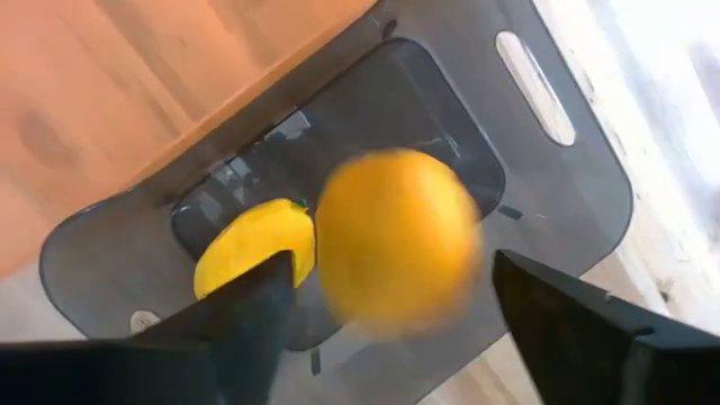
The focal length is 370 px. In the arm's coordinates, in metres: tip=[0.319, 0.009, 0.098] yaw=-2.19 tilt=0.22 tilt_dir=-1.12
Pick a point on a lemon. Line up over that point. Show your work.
Lemon: pixel (396, 241)
Going straight down, the gripper lands at: (395, 251)
Offset right in the picture ≈ 0.000 m
Offset up in the picture ≈ 0.003 m
Picture right, in the arm's axes = (cos(yaw), sin(yaw)) = (cos(-2.19), sin(-2.19)) = (-0.580, -0.814)
Picture up, in the arm's axes = (-sin(yaw), cos(yaw)) = (0.814, -0.580)
Move = offset right · picture right + offset up · picture up = 0.000 · (-0.580, -0.814) + 0.003 · (0.814, -0.580) = (0.002, -0.002) m
New position = tip + move = (0.319, 0.009) + (0.002, -0.002) = (0.321, 0.007) m
Distance to move = √(0.002² + (-0.002)²) = 0.003 m
Lined up to begin with (within 0.02 m)? 0.003 < 0.02, so yes
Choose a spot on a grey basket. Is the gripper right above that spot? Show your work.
Grey basket: pixel (563, 192)
Going straight down, the gripper lands at: (395, 251)
Offset right in the picture ≈ 0.127 m
Offset up in the picture ≈ 0.005 m
Picture right, in the arm's axes = (cos(yaw), sin(yaw)) = (cos(-2.19), sin(-2.19)) = (-0.580, -0.814)
Picture up, in the arm's axes = (-sin(yaw), cos(yaw)) = (0.814, -0.580)
Move = offset right · picture right + offset up · picture up = 0.127 · (-0.580, -0.814) + 0.005 · (0.814, -0.580) = (-0.070, -0.106) m
New position = tip + move = (0.319, 0.009) + (-0.070, -0.106) = (0.249, -0.097) m
Distance to move = √((-0.070)² + (-0.106)²) = 0.127 m
Lined up (within 0.02 m)? 0.127 ≥ 0.02, so no
